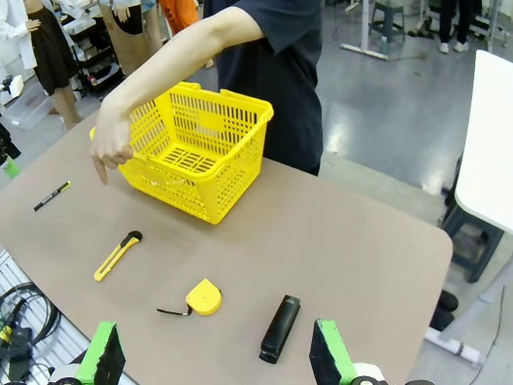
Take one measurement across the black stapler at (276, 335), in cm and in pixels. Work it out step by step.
Real size ~ 12.3 cm
Edges: (265, 361), (294, 296)
Size in pixels = sqrt((294 - 265)**2 + (361 - 296)**2) = 71 px
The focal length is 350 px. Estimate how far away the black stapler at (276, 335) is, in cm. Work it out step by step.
Distance = focal length * real size / size in pixels = 350 * 12.3 / 71 = 60.6 cm
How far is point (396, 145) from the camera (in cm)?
216.0
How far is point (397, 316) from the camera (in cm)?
57.1
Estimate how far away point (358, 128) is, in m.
2.313
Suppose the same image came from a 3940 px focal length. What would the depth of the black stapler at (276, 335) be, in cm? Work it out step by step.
Distance = focal length * real size / size in pixels = 3940 * 12.3 / 71 = 682.6 cm
